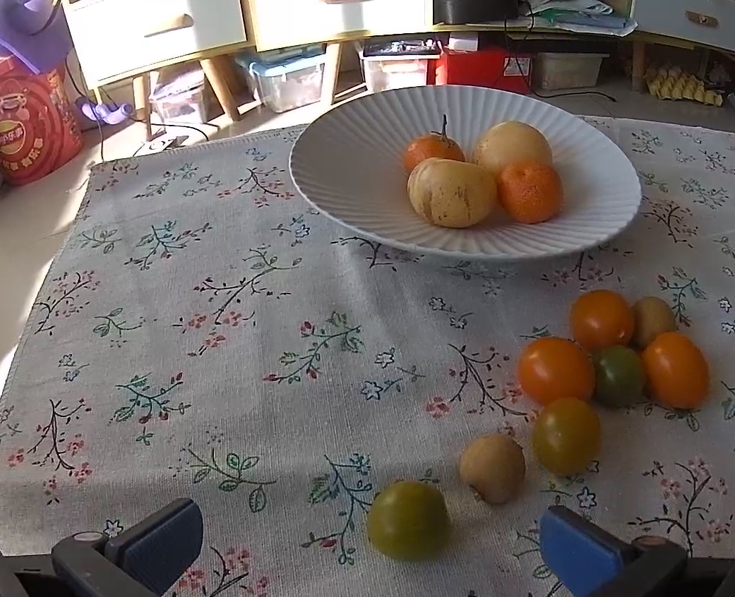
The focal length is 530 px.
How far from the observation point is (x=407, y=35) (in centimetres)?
112.6

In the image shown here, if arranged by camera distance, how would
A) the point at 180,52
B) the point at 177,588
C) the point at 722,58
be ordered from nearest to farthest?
the point at 177,588 < the point at 180,52 < the point at 722,58

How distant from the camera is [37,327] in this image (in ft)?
0.886

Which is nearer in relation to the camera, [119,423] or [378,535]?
[378,535]

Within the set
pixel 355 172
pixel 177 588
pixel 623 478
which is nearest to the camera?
pixel 177 588

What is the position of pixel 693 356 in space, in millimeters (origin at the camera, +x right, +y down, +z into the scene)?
(148, 21, 205)

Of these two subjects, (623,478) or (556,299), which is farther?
(556,299)

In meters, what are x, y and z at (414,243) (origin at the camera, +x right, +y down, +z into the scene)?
(0.021, -0.025, 0.238)

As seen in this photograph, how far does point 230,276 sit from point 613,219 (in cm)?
21.1

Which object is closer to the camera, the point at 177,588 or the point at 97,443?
the point at 177,588

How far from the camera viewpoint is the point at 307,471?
196 millimetres

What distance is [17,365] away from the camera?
0.247 meters

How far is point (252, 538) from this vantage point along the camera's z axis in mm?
181

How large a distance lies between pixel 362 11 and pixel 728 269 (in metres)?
1.003

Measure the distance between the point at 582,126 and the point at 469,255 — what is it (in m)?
0.180

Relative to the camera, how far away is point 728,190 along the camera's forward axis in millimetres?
355

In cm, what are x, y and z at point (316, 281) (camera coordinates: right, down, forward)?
(-2.7, -0.9, 27.7)

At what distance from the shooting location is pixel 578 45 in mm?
1169

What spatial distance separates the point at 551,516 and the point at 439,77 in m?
1.247

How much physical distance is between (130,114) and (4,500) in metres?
1.139

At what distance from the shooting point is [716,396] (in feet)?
0.706

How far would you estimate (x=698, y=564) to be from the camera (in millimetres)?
73

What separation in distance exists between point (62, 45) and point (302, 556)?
1.288 m
